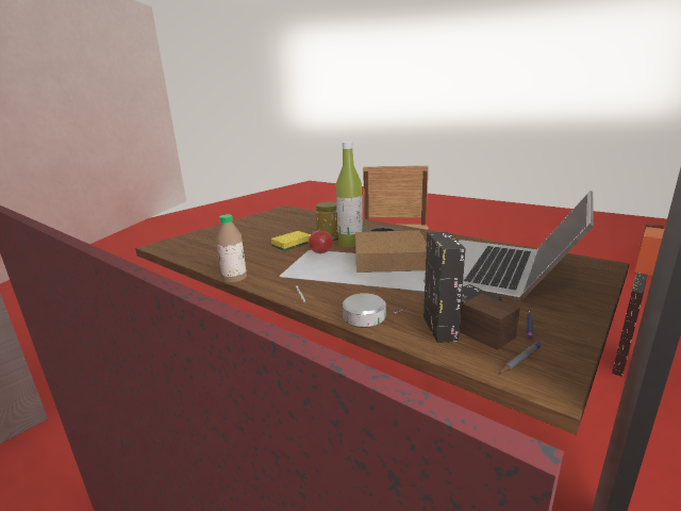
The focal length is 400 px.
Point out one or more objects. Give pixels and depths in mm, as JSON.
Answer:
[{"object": "block", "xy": [490, 320], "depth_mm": 665}, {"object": "bottle", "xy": [348, 199], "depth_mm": 1135}, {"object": "pen", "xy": [520, 357], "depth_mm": 631}, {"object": "box", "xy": [444, 285], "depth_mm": 656}]

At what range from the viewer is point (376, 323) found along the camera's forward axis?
2.461 feet

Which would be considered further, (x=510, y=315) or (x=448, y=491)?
(x=510, y=315)

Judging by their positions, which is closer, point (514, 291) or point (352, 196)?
point (514, 291)

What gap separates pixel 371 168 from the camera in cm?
257.8

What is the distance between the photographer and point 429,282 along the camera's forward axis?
0.721 metres

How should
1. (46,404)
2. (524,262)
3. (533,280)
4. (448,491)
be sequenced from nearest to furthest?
(448,491), (533,280), (524,262), (46,404)

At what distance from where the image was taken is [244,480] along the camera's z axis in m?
0.463

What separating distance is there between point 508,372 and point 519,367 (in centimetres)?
2.4

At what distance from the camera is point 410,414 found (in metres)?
0.260

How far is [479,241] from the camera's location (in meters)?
1.193

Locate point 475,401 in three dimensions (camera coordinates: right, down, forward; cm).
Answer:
(58.5, 63.6, 171.9)

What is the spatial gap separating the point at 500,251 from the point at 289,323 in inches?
62.88

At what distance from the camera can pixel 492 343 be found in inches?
26.49

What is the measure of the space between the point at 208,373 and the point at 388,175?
7.491 ft

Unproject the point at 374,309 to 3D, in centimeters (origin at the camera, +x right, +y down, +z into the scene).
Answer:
(6.3, 10.1, 74.7)

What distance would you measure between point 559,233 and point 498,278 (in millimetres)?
184

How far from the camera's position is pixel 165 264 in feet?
3.805
